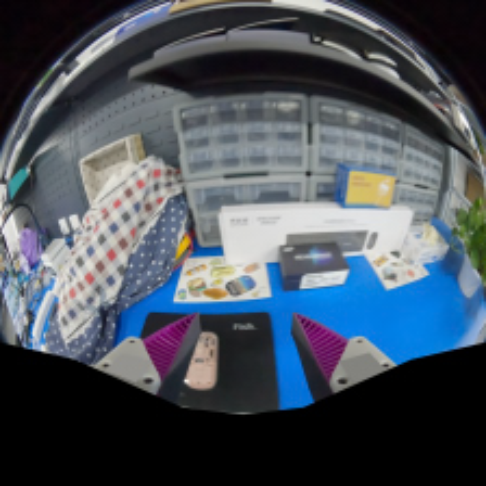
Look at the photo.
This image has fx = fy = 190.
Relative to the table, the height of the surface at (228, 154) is 254 millimeters.
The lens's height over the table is 320 millimeters.
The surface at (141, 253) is 102 millimeters above the table.
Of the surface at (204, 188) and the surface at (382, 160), the surface at (382, 160) is higher.
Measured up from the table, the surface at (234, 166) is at 227 millimeters.
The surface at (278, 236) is 80 millimeters above the table.
